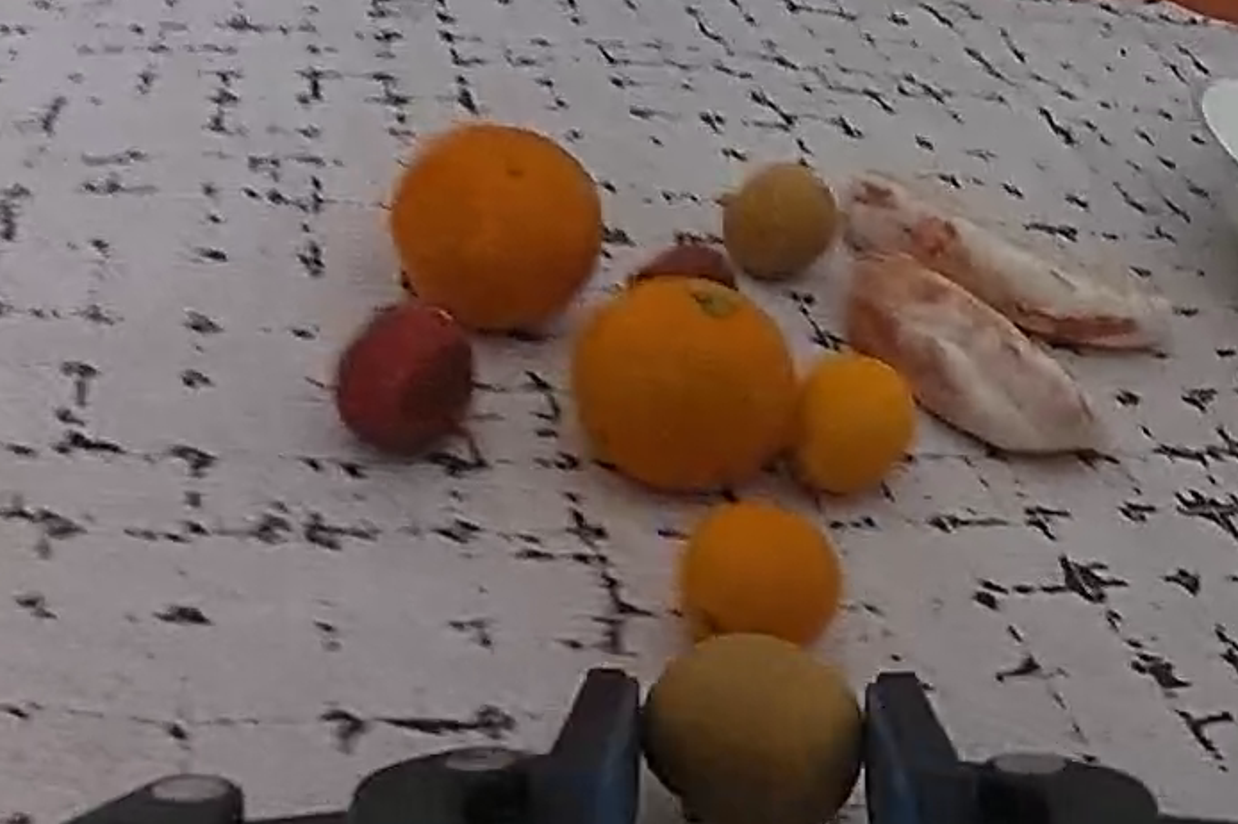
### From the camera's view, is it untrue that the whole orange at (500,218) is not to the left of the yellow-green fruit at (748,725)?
yes

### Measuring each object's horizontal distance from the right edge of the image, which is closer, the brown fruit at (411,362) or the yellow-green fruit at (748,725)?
the yellow-green fruit

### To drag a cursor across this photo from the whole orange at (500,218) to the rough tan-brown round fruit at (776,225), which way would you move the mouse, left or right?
right

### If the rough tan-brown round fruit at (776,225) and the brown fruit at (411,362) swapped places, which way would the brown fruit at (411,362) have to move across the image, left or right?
right

